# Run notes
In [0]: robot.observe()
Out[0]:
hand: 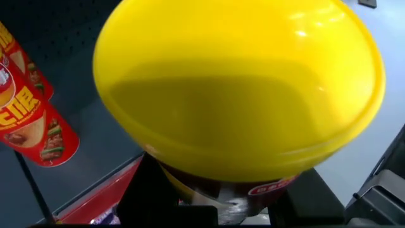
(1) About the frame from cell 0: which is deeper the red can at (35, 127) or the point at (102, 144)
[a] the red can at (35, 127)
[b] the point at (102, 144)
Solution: [b] the point at (102, 144)
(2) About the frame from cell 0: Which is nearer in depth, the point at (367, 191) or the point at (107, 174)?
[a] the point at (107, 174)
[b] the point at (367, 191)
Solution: [a] the point at (107, 174)
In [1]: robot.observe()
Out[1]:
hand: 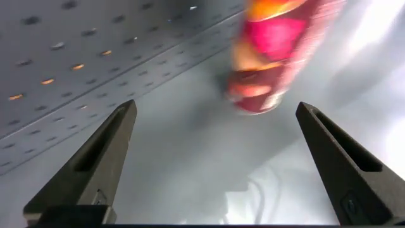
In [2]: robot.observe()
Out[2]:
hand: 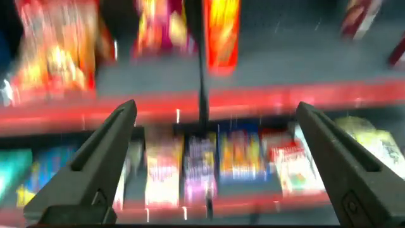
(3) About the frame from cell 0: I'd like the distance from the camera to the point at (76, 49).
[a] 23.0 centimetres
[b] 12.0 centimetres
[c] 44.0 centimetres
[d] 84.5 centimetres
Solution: [c] 44.0 centimetres
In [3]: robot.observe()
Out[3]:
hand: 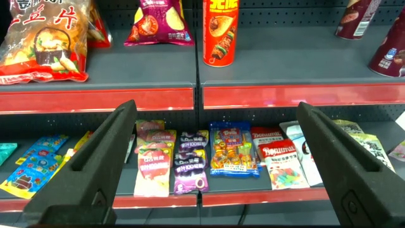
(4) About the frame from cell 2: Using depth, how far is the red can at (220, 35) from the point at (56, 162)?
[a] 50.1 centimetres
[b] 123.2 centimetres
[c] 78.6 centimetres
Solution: [c] 78.6 centimetres
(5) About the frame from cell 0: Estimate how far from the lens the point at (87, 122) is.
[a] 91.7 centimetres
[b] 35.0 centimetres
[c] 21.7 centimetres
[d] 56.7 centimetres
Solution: [b] 35.0 centimetres
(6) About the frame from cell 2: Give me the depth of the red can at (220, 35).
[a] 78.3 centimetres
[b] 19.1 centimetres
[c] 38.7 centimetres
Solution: [c] 38.7 centimetres
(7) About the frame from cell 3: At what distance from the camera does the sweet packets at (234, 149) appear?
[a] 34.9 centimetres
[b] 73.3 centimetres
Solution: [b] 73.3 centimetres
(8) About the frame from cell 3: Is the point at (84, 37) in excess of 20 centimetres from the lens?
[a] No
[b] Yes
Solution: [b] Yes
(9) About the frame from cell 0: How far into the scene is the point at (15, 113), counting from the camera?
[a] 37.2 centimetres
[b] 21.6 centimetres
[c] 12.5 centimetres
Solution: [b] 21.6 centimetres
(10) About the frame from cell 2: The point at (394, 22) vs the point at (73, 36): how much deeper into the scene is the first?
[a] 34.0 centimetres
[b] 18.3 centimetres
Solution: [b] 18.3 centimetres
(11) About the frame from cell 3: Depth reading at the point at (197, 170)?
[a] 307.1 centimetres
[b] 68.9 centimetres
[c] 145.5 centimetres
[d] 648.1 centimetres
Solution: [b] 68.9 centimetres
